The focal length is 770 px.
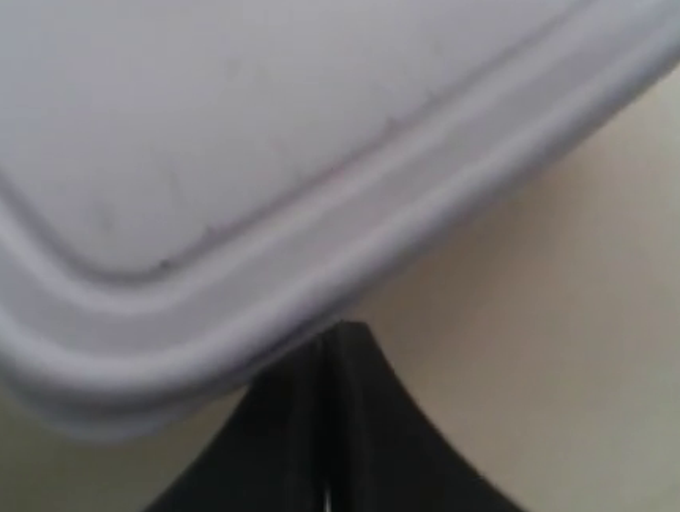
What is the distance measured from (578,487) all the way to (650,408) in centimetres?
2.6

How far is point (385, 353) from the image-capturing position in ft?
0.562

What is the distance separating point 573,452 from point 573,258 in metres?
0.043

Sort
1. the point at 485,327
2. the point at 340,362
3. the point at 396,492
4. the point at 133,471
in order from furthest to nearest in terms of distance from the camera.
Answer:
1. the point at 485,327
2. the point at 133,471
3. the point at 340,362
4. the point at 396,492

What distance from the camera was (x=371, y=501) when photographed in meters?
0.074

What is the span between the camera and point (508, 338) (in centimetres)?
17.9

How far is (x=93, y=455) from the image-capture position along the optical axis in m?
0.155

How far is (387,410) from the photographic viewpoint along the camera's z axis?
91 millimetres

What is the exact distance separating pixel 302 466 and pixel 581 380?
0.390ft

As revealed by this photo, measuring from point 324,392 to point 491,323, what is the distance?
0.087 m

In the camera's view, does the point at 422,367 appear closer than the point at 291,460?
No

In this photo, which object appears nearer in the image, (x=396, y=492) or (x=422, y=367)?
(x=396, y=492)

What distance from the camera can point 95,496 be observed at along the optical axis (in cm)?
15.5

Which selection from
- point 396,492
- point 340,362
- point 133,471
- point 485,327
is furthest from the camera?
point 485,327

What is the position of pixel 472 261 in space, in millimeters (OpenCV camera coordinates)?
(30, 1, 177)

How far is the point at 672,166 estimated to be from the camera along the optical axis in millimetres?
192

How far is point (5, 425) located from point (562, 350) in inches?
4.68

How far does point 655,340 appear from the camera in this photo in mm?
189

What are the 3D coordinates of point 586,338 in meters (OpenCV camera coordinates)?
(0.057, 0.019, 0.185)

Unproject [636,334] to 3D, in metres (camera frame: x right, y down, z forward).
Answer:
(0.069, 0.018, 0.188)

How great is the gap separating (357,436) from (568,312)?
110mm

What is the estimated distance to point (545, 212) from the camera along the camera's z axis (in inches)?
7.19
